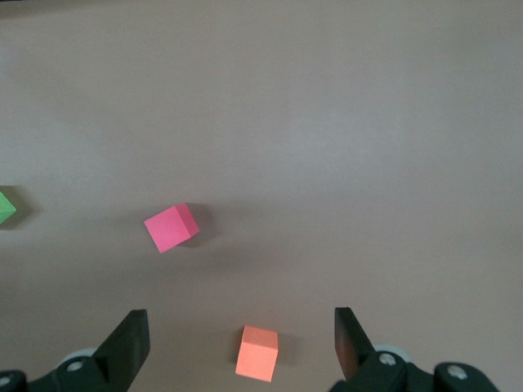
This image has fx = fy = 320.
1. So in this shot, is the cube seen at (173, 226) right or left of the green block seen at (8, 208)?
right
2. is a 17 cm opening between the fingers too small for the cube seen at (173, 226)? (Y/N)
N
